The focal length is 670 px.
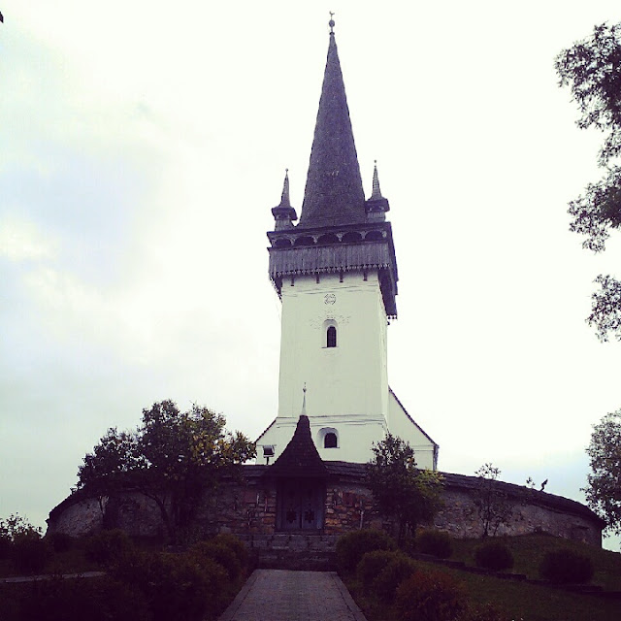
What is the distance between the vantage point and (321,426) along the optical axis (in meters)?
33.8

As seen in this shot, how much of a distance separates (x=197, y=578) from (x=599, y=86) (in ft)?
39.2

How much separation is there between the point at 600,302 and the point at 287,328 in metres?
23.7

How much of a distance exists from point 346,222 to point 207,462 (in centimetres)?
1982

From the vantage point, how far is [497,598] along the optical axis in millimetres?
12609

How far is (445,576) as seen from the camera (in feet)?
33.1

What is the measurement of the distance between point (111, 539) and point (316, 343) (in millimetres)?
20324

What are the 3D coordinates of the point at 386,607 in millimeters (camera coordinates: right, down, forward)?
(1341, 5234, 11805)

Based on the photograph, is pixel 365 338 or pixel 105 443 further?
pixel 365 338

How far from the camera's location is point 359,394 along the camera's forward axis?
3419 cm

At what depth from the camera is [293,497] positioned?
24.9 metres

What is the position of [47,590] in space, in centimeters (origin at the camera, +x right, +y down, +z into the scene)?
(-298, 317, 760)

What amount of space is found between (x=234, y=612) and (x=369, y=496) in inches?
543

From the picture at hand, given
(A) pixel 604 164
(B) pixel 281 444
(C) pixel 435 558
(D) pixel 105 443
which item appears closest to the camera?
(A) pixel 604 164

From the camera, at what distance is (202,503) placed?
22875 millimetres

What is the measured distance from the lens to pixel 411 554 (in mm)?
18766

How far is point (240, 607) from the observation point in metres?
11.6

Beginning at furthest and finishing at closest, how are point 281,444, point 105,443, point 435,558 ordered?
point 281,444 → point 105,443 → point 435,558

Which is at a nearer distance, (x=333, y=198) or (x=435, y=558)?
(x=435, y=558)

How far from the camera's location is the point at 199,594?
9359mm

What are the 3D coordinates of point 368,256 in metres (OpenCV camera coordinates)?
(3.13, -2.92, 36.38)

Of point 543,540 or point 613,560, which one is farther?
point 543,540

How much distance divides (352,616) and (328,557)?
26.5 ft
